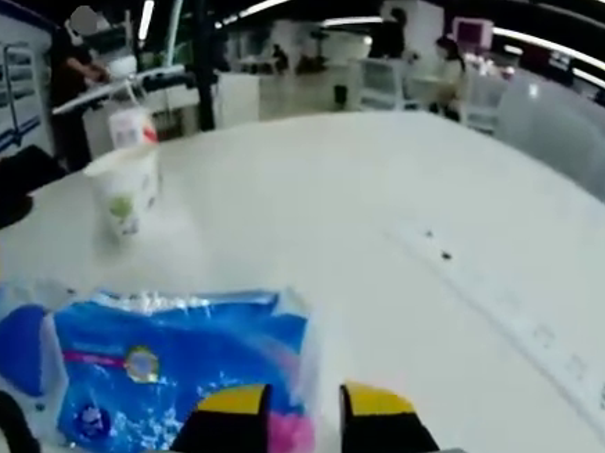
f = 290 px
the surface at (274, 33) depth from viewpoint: 4.202 metres
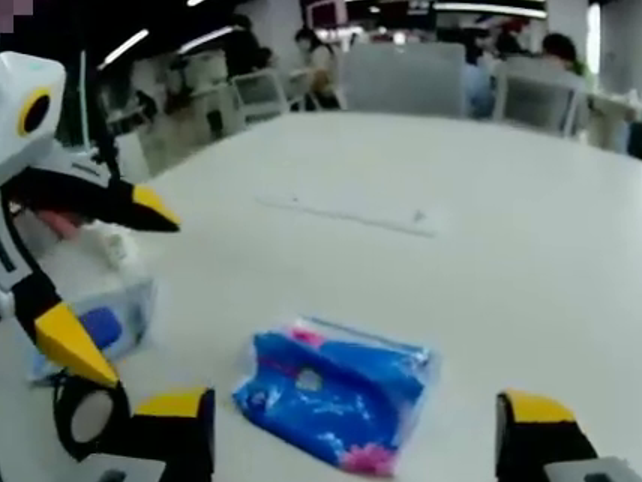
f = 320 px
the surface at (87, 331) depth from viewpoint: 0.297 metres
